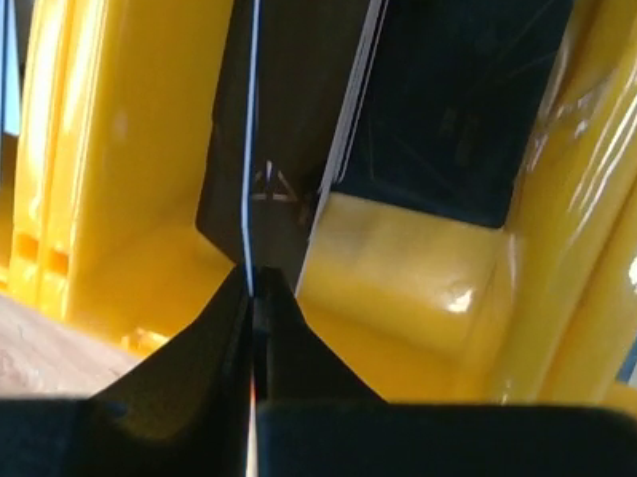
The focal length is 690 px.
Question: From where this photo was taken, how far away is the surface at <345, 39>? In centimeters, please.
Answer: The distance between the lens and the surface at <345, 39> is 17.3cm.

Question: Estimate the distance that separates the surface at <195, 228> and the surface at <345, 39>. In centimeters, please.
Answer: Measured in 3D, the distance from the surface at <195, 228> to the surface at <345, 39> is 8.6cm.

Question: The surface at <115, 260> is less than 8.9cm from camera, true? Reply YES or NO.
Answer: NO

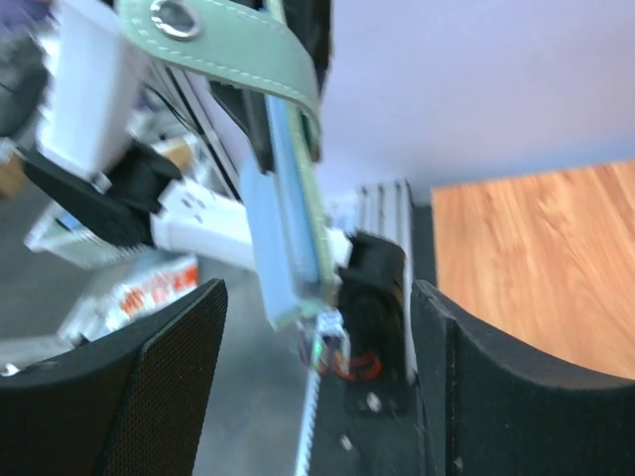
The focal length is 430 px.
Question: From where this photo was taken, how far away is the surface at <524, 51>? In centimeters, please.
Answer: The distance between the lens and the surface at <524, 51> is 55.8cm.

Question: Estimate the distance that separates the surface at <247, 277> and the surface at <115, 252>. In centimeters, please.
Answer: Measured in 3D, the distance from the surface at <247, 277> to the surface at <115, 252> is 30.3cm.

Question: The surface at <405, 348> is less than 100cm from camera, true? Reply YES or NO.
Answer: YES

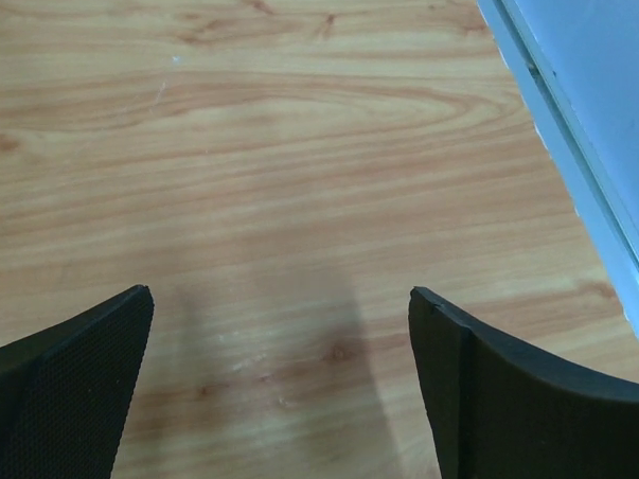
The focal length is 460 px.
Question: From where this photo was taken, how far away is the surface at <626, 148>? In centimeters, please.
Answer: The distance between the lens and the surface at <626, 148> is 30.4cm.

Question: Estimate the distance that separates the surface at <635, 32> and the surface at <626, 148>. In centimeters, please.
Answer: Measured in 3D, the distance from the surface at <635, 32> to the surface at <626, 148> is 7.1cm.

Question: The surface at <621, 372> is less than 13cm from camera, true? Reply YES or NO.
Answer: NO

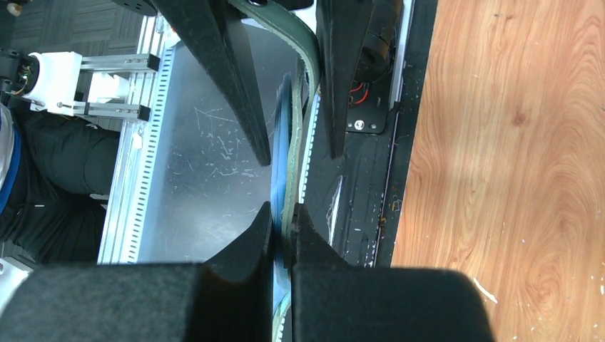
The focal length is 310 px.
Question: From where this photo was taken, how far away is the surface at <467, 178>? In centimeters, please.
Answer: The distance between the lens and the surface at <467, 178> is 38.0cm.

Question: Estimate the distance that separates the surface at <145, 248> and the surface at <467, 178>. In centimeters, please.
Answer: Measured in 3D, the distance from the surface at <145, 248> to the surface at <467, 178> is 58.8cm.

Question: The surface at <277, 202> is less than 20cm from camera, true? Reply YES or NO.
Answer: YES

